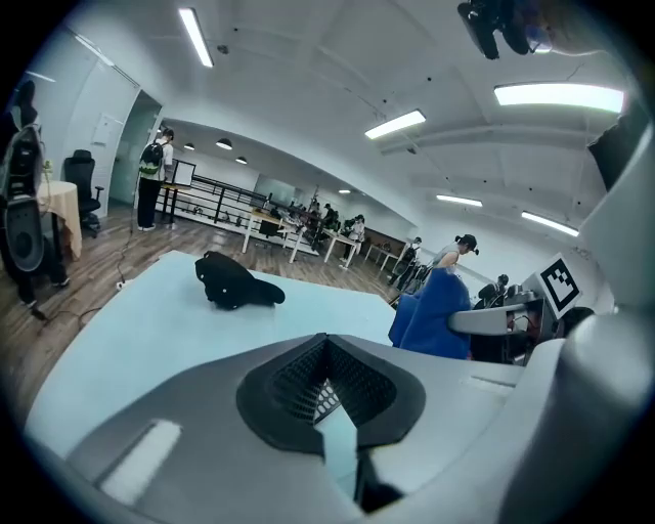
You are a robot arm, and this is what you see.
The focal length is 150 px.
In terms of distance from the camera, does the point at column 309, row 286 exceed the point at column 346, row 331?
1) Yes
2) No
1
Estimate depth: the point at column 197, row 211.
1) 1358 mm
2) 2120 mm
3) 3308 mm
3
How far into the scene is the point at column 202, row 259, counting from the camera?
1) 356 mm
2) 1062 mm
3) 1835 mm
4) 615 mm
1
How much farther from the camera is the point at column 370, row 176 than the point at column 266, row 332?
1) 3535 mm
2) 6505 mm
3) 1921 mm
1
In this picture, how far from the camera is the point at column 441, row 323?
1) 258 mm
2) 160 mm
2
